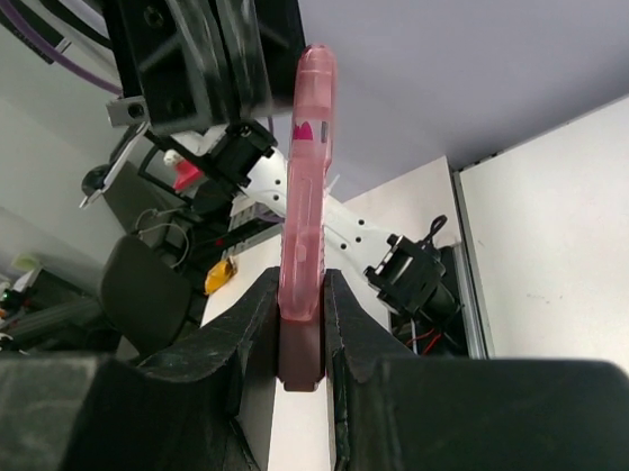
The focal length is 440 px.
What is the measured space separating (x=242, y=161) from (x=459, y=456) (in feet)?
1.733

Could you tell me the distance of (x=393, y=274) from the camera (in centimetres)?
51.1

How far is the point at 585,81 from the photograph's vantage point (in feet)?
2.076

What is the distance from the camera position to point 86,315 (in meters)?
2.791

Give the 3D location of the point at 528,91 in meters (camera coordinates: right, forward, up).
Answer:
(0.325, 0.655, 0.219)

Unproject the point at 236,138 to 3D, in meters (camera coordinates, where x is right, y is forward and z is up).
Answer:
(-0.095, 0.538, 0.118)

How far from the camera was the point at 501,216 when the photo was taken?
0.633 m

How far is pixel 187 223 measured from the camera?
2876 millimetres

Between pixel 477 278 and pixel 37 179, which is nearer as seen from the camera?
pixel 477 278

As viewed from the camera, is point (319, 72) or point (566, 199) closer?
point (319, 72)

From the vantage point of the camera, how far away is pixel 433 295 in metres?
0.545

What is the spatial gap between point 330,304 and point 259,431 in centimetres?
3.2

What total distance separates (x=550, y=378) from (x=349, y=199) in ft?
2.790

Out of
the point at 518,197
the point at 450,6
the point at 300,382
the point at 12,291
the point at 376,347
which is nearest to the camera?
the point at 376,347

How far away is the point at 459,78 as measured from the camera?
65.0 centimetres

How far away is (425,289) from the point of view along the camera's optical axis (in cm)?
51.3

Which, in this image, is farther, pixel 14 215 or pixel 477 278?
pixel 14 215

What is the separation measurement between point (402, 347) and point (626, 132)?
25.81 inches

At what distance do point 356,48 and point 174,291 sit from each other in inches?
60.10

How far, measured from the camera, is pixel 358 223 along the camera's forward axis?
523 millimetres

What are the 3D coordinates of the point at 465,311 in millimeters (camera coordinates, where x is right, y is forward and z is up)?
(198, 578, -100)

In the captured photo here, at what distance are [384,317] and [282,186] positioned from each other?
269mm

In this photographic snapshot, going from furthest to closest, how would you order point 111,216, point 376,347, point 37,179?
point 111,216 → point 37,179 → point 376,347
